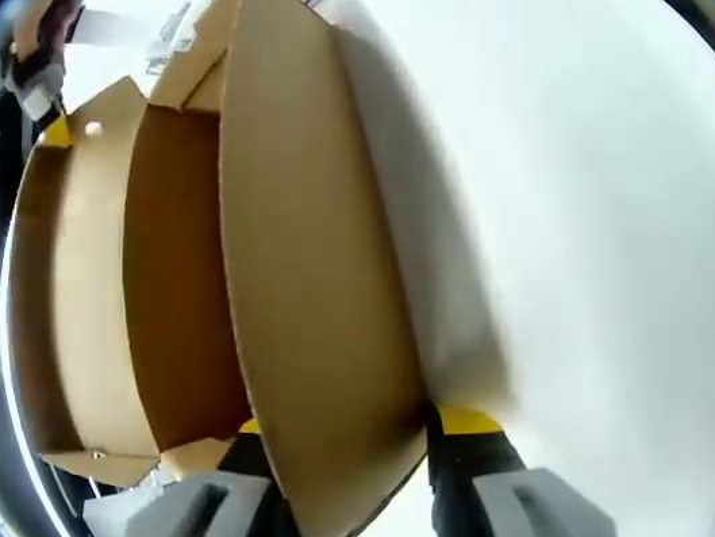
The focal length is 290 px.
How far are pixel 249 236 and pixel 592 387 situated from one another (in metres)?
0.133

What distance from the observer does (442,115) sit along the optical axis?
118 mm

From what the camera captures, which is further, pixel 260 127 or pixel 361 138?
pixel 361 138

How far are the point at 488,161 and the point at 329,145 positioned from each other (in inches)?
2.67

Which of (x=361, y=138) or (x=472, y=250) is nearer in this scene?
(x=472, y=250)

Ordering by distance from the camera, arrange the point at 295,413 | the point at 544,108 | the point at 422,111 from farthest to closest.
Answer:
the point at 422,111 → the point at 544,108 → the point at 295,413

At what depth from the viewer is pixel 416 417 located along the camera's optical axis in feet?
0.375

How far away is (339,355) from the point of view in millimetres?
87

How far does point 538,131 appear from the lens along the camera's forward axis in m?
0.092

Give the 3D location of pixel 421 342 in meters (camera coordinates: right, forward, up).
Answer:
(0.029, 0.125, -0.034)

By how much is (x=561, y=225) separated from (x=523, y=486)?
0.298 ft

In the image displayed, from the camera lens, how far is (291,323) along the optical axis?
0.247 feet

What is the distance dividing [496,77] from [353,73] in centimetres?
9.0

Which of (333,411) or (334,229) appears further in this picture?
(334,229)

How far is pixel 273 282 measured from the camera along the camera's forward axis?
0.243ft

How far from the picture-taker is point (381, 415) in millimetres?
94

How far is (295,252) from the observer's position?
83 millimetres

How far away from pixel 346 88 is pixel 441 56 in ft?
0.191

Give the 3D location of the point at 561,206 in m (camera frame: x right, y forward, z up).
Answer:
(0.079, 0.089, 0.025)

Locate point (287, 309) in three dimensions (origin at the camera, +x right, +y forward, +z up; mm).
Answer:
(-19, 75, -11)

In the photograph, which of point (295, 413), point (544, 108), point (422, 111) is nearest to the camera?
point (295, 413)

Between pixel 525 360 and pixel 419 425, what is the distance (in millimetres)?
55

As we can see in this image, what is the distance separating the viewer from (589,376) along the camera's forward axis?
0.078 m
